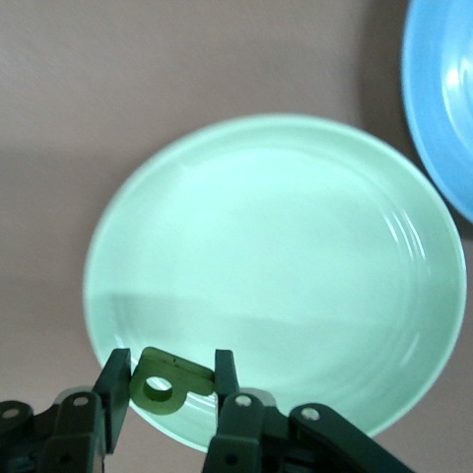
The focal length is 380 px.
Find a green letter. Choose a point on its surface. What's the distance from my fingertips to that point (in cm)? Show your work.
Where the fingertips would meet: at (171, 385), depth ≈ 16.4 cm
Green letter: at (168, 378), depth ≈ 14.8 cm
Ahead = object depth − fingertip depth = 14.8 − 16.4 = -1.6 cm
Right of the fingertips ≈ 0.0 cm
Down from the fingertips ≈ -0.9 cm
Straight-line distance = √(ahead² + right² + down²) = √((-1.6)² + 0.0² + (-0.9)²) = 1.8 cm
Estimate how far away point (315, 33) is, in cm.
18.8
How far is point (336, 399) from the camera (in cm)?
23.5
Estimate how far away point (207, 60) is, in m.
0.195
